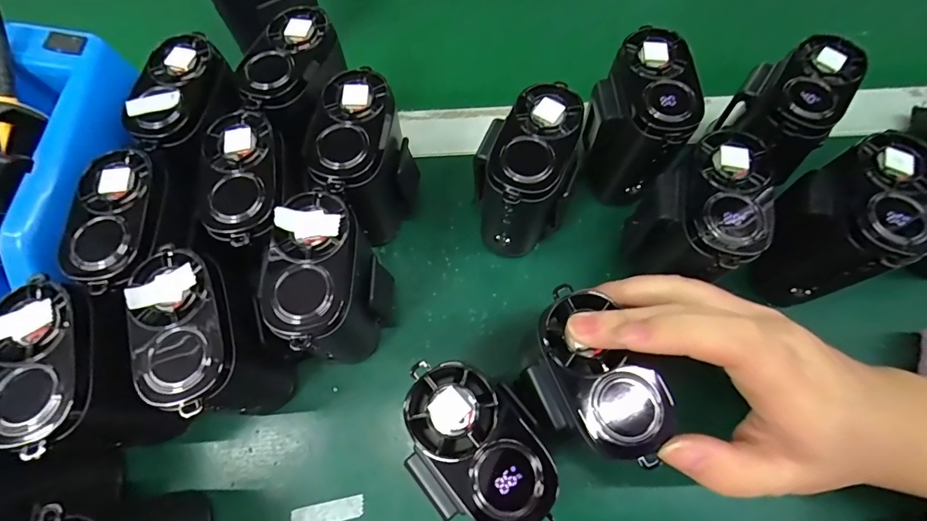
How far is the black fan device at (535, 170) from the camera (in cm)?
24.6
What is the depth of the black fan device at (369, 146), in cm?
25.0
